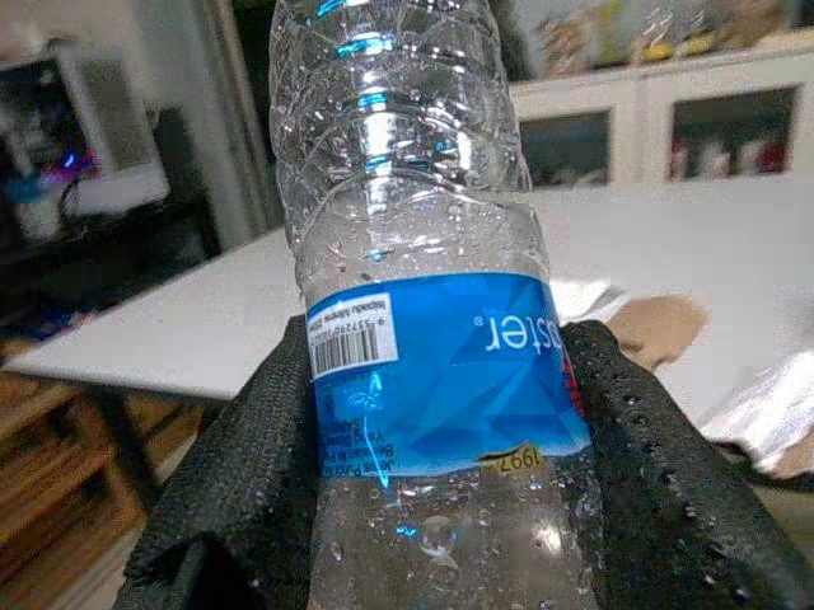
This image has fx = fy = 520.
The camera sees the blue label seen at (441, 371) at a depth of 7cm.
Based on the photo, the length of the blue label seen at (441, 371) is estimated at 4cm.
